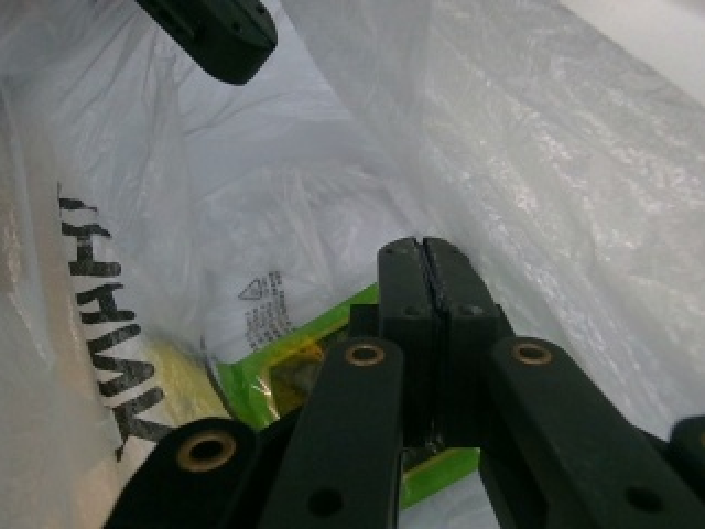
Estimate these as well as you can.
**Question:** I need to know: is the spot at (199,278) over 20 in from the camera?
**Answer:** no

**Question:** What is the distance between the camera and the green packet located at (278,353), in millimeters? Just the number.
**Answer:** 281

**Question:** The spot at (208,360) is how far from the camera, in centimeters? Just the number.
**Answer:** 29.5

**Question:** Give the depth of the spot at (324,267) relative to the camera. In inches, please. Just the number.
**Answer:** 11.8

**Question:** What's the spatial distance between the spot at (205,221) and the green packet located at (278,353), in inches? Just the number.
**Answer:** 4.4

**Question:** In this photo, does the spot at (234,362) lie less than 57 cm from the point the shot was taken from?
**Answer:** yes

